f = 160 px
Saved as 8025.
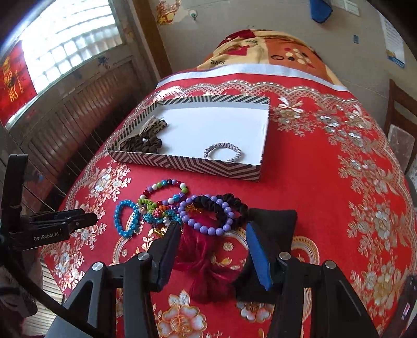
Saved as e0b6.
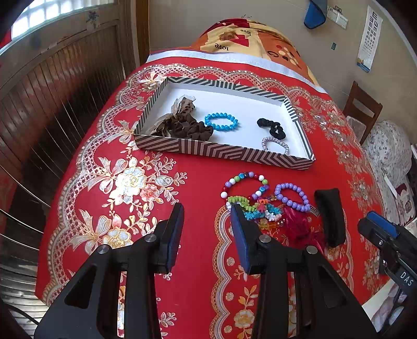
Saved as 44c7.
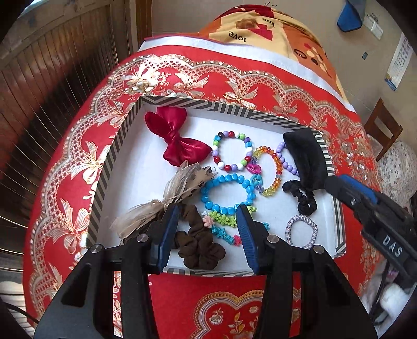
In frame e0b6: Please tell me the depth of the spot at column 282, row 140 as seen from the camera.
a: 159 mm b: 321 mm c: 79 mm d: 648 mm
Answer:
b
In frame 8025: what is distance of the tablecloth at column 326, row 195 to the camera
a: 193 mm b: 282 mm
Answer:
a
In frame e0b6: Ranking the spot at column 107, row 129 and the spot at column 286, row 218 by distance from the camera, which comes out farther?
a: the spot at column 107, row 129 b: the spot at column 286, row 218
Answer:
a
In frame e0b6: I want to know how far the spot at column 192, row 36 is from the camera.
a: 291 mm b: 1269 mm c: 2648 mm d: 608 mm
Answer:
d
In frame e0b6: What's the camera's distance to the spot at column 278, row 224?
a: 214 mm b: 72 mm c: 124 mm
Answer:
a
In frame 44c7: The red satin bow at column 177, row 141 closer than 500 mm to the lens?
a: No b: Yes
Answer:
b
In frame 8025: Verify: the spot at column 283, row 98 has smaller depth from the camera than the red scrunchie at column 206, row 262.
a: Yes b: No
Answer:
b
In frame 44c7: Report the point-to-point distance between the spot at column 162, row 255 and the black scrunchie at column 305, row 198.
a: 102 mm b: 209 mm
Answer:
b
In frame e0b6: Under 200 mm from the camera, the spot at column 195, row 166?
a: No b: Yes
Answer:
a
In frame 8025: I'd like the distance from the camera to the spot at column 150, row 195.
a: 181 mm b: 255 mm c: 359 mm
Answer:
b
